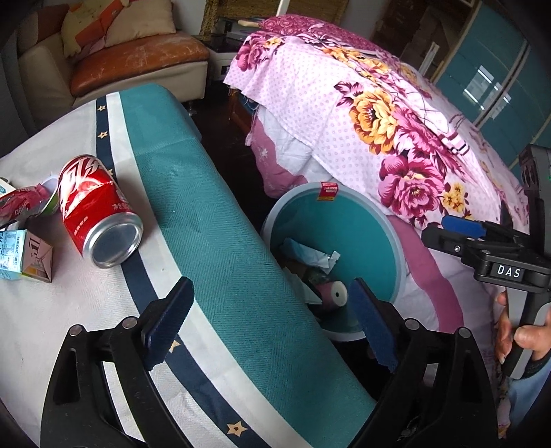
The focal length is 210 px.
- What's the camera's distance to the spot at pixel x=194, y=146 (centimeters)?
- roughly 22.3 cm
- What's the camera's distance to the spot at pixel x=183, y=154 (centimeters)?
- roughly 21.1 cm
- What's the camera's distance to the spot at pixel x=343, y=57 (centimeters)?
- roughly 36.5 cm
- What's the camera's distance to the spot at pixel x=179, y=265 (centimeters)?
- roughly 15.6 cm
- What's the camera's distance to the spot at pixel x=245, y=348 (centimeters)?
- roughly 13.9 cm
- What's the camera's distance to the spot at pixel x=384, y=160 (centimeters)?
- roughly 32.1 cm
